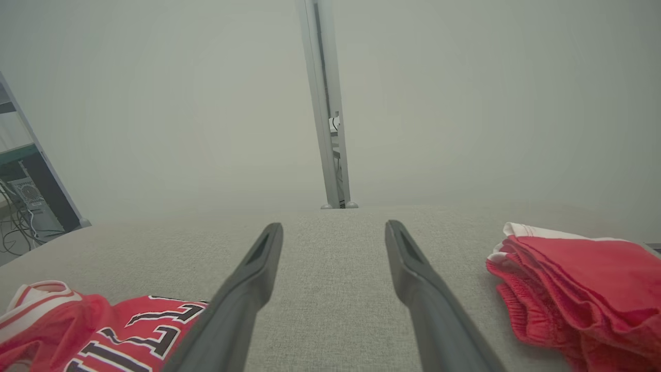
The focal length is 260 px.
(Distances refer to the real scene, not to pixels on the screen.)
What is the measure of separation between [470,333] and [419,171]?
26.25 inches

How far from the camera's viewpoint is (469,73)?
0.569 metres

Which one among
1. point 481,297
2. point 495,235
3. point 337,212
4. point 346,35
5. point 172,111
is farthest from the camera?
point 172,111

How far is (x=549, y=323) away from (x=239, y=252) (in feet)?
1.128

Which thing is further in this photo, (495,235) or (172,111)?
(172,111)

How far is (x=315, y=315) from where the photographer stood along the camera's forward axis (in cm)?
24.4

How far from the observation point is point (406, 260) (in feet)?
0.287

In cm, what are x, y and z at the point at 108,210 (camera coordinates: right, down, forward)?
(-81.8, 1.2, 92.6)

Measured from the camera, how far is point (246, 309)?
0.244ft

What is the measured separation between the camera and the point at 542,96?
0.557 meters

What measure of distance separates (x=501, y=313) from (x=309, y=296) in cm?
18.0

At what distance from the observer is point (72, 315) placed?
19.3cm

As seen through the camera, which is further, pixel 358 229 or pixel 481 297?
pixel 358 229

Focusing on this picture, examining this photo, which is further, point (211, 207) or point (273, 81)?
point (211, 207)

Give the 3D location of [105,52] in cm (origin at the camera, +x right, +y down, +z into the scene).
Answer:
(-62.2, -42.8, 68.1)

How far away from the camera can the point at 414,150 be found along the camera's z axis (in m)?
0.663

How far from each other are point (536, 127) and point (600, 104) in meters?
0.134

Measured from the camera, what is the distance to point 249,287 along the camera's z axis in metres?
0.079

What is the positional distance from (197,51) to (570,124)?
0.926 meters

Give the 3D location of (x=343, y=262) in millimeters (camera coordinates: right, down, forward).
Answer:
(16, 67, 308)

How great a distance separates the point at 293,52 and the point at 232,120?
247 mm

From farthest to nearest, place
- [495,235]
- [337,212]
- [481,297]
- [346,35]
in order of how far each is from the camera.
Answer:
[346,35] → [337,212] → [495,235] → [481,297]

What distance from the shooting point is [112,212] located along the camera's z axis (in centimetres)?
92.7
